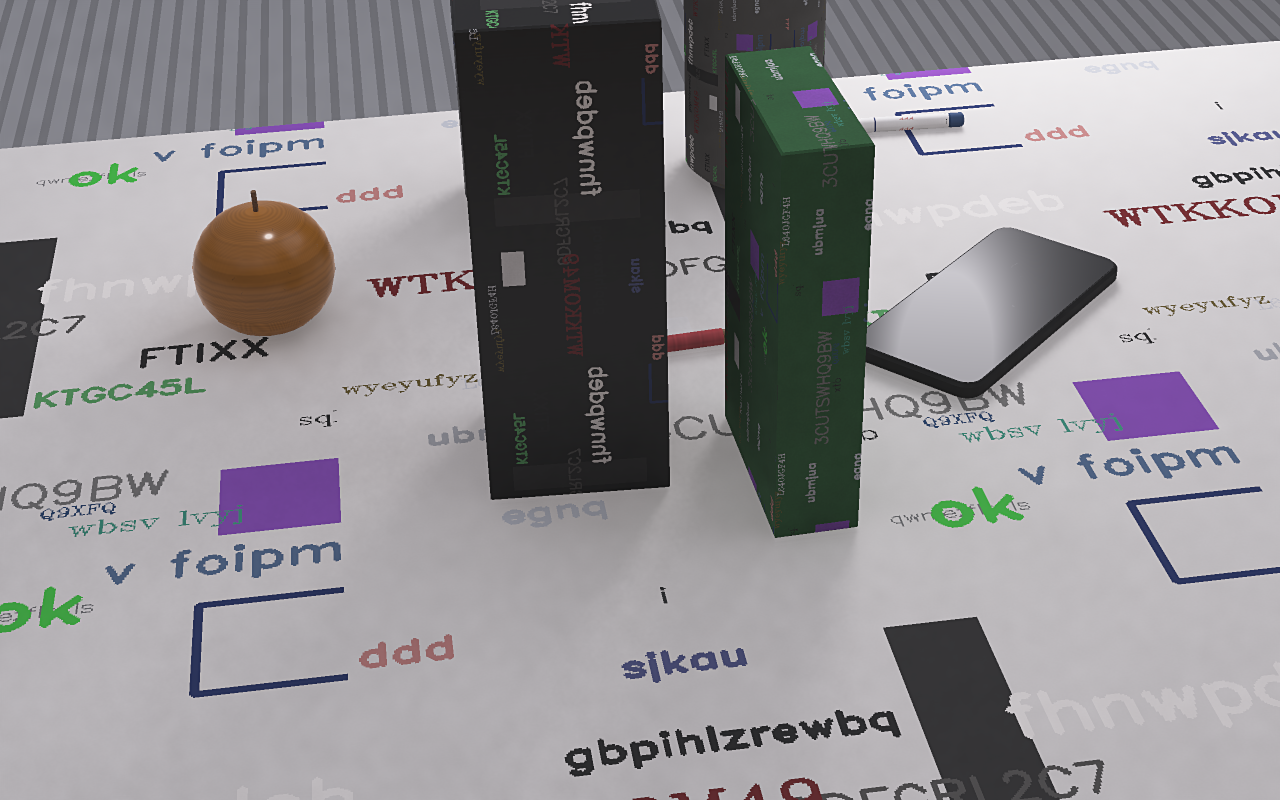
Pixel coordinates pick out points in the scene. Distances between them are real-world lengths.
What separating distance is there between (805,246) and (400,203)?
37.6cm

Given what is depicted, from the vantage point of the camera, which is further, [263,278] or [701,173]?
[701,173]

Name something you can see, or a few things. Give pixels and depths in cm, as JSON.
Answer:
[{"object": "phone", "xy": [986, 311], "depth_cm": 94.5}]

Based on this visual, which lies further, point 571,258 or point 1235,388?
point 1235,388

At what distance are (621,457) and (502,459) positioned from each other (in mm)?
49

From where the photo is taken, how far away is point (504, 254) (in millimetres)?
779

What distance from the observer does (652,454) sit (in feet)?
2.75

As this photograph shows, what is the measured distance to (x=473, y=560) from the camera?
2.655ft

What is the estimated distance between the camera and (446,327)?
96.0 centimetres

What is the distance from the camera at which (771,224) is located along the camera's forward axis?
75.1cm

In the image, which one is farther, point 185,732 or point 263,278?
point 263,278

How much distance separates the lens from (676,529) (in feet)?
2.70

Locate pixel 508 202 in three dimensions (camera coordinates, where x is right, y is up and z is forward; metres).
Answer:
(-0.050, 0.075, 0.767)

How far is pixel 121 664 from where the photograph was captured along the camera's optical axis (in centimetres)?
76.1

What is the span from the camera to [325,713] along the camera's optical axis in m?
0.74

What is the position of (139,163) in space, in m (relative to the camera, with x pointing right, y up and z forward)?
(-0.276, 0.130, 1.113)

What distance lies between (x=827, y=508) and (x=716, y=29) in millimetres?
310
